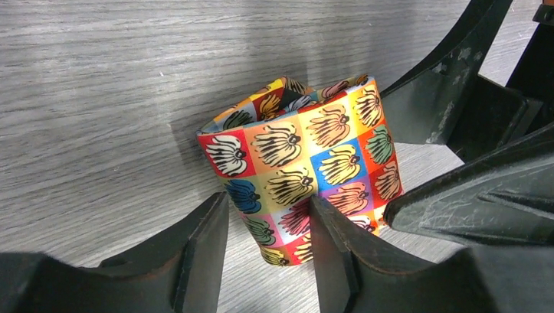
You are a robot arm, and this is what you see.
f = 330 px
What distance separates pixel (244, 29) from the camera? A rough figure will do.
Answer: 15 cm
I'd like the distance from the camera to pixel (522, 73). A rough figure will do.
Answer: 19 cm
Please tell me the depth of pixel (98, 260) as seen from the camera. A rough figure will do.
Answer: 14 cm
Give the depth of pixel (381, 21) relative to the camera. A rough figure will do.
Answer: 22 cm
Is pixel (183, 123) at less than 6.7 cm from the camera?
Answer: nope
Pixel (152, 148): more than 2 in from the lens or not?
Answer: yep
